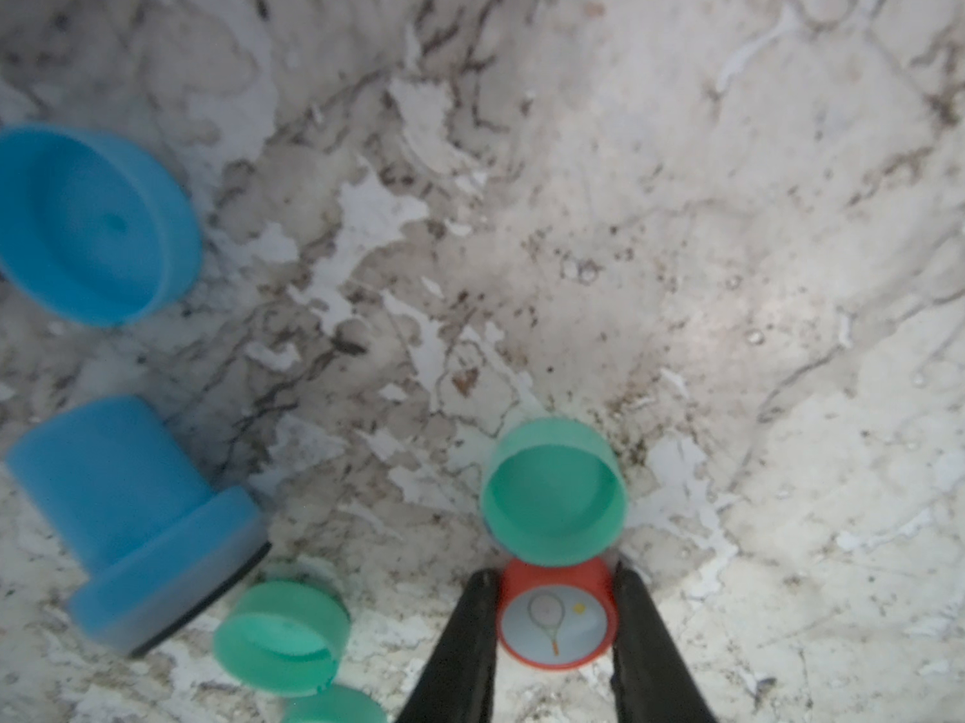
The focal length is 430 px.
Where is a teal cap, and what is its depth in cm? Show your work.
Position in the image: (555, 488)
Edges: (529, 423), (575, 564)
Apparent size = √((575 − 529)² + (564 − 423)²) = 148 px
Real size ≈ 2.8 cm
Depth = focal length × real size / apparent size = 430 × 2.8 / 148 = 8.1 cm
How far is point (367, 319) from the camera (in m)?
0.074
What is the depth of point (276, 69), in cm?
6.1
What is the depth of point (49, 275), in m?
0.067
